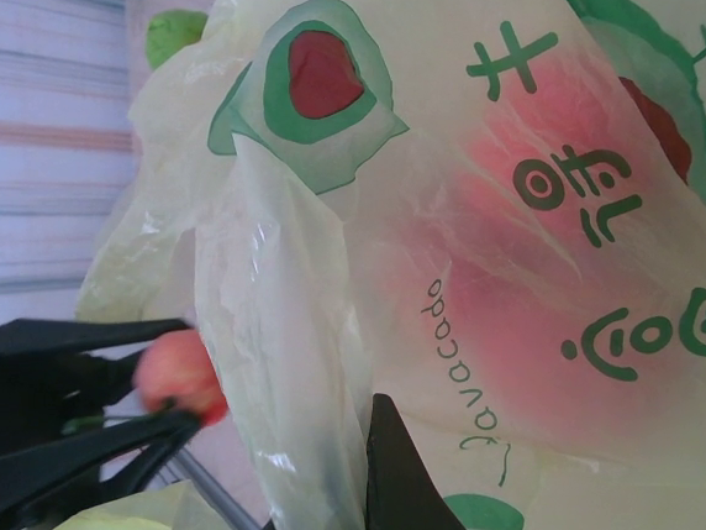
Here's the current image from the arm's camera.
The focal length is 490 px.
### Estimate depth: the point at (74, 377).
226 mm

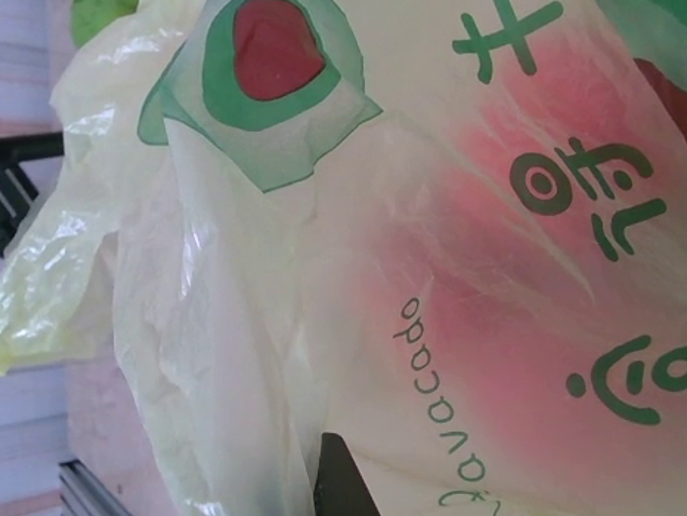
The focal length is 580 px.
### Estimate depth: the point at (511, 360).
203 mm

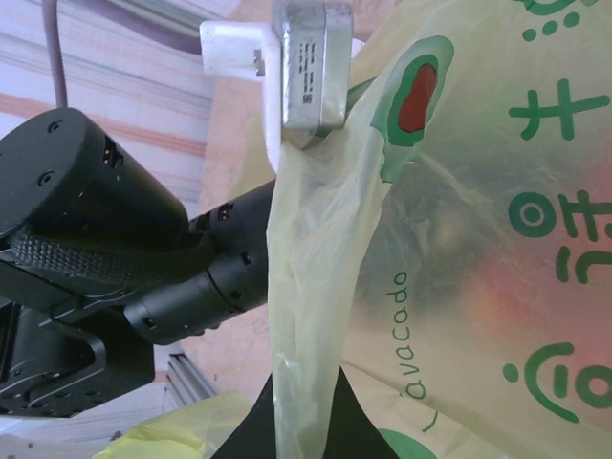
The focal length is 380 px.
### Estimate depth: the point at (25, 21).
666 mm

